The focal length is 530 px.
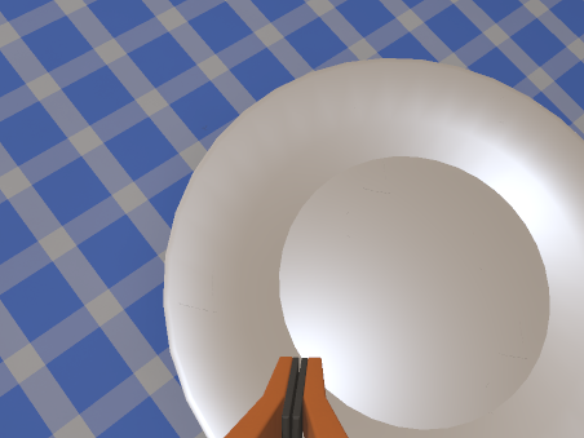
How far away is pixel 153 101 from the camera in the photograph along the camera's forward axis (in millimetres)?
301

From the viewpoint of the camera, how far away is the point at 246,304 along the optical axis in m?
0.256

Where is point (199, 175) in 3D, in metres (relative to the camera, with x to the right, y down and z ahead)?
(-0.045, -0.021, 0.265)

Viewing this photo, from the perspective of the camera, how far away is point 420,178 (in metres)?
0.292

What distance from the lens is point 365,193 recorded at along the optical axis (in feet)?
0.939

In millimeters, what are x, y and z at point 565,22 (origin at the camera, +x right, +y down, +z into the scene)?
(182, -131, 344)

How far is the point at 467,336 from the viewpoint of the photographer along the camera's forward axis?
0.262 metres

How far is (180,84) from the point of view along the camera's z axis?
0.306 metres

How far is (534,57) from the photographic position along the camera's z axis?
33.2 centimetres

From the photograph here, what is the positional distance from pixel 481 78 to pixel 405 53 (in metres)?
0.052

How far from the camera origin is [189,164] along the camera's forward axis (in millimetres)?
289

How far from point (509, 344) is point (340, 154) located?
133 millimetres
